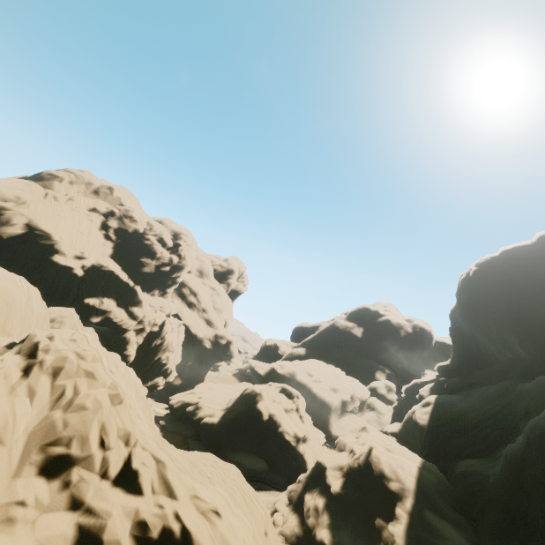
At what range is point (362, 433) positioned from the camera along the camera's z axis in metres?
39.5

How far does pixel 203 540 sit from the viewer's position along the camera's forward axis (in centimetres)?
1127

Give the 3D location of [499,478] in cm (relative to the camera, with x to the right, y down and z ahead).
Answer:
(2089, 1896, 2627)

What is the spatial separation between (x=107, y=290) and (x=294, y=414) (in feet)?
132

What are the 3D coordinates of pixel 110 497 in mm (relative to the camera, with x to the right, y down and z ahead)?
(-6523, 9060, 11460)

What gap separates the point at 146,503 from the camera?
456 inches

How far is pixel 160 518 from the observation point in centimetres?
1131

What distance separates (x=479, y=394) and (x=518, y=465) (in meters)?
19.4

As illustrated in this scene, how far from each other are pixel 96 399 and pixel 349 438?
118 ft

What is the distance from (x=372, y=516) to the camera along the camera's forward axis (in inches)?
1076

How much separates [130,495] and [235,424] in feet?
116

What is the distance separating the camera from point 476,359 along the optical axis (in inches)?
1969

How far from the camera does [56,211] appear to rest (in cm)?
4764

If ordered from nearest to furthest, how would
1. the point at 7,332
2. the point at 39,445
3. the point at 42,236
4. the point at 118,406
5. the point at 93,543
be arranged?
the point at 93,543, the point at 39,445, the point at 118,406, the point at 7,332, the point at 42,236

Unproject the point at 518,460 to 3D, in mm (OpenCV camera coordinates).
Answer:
(21547, 16474, 24941)

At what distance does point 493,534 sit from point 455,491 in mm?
5869

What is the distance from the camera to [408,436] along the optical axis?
4498 centimetres

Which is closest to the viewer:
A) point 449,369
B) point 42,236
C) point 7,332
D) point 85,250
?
point 7,332

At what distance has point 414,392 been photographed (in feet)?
189

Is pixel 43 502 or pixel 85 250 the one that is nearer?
pixel 43 502

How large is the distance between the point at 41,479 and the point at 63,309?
34.6 meters

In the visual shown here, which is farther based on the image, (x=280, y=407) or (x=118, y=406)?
(x=280, y=407)

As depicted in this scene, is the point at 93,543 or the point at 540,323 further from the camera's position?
the point at 540,323
